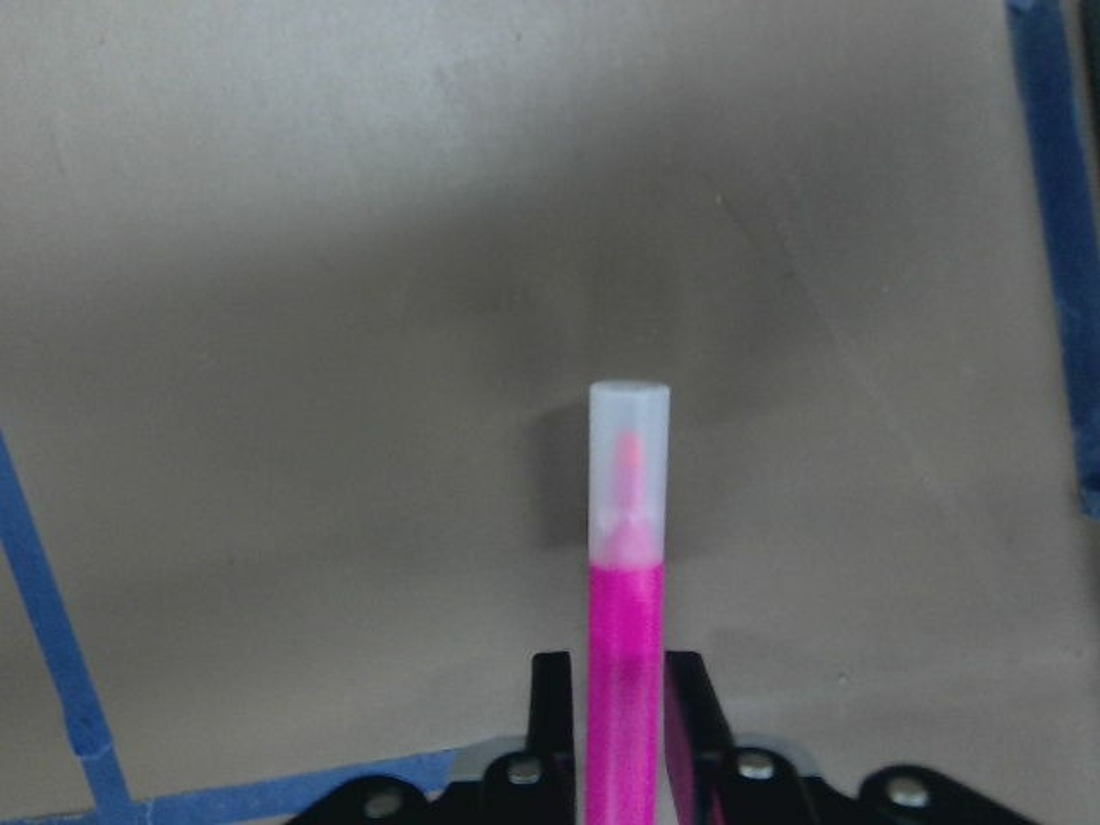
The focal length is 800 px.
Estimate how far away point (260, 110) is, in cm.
16.4
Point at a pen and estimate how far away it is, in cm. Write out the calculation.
Pixel: (628, 585)
Edge pixels: (589, 603), (663, 603)
Apparent span = 663 − 589 = 74 px
Physical span ≈ 1.5 cm
Distance from the camera = focal length × physical span / apparent span = 800 × 1.5 / 74 = 16.2 cm
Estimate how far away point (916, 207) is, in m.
0.155
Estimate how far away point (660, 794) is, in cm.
18.0
